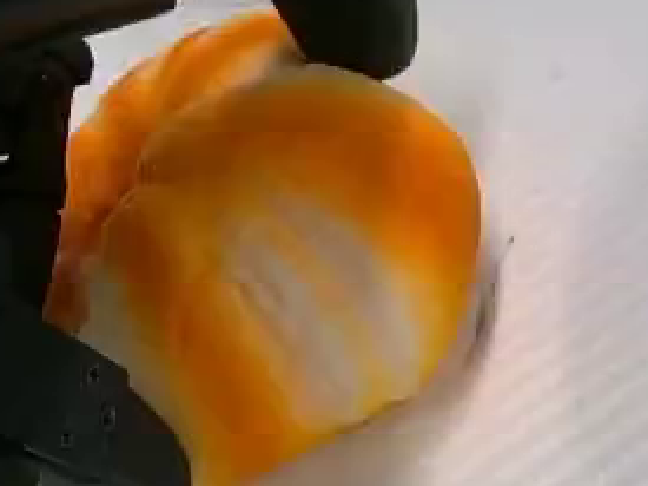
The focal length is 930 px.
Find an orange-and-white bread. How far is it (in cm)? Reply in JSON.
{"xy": [269, 244], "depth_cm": 13.8}
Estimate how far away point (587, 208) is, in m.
0.18
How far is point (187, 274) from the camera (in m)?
0.13
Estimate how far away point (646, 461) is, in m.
0.14
